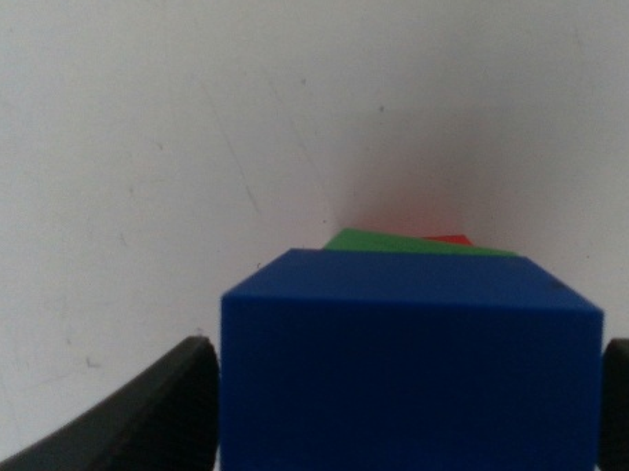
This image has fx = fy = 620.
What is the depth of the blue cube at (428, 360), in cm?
10.8
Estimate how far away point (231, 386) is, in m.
0.105
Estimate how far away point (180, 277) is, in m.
0.237
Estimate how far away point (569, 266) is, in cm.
23.5
